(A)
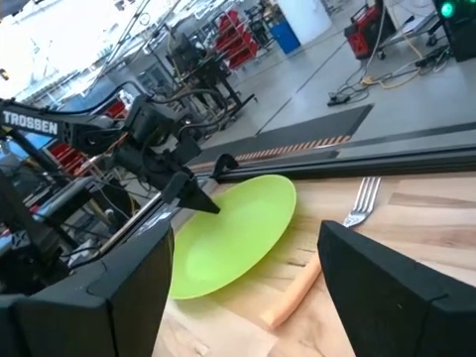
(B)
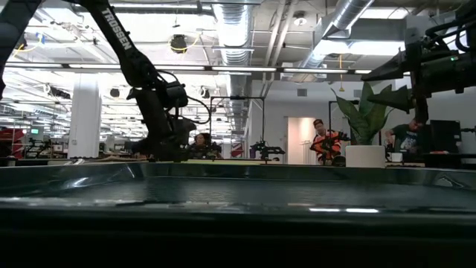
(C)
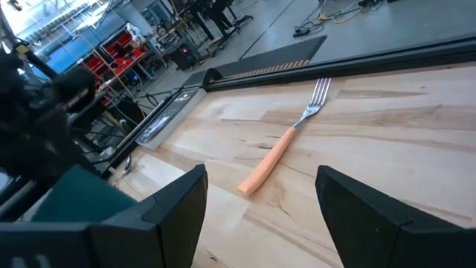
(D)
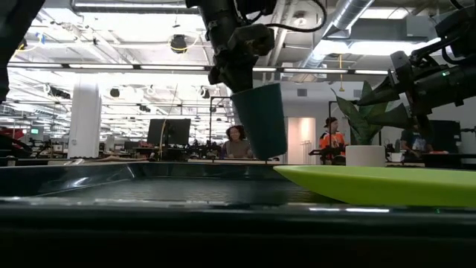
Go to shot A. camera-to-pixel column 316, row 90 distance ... 407 centimetres
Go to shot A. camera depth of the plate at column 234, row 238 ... 49 centimetres
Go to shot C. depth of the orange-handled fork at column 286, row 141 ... 32 centimetres
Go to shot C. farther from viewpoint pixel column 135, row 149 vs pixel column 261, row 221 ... Pixel column 135, row 149
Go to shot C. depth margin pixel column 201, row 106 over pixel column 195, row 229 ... 53 centimetres
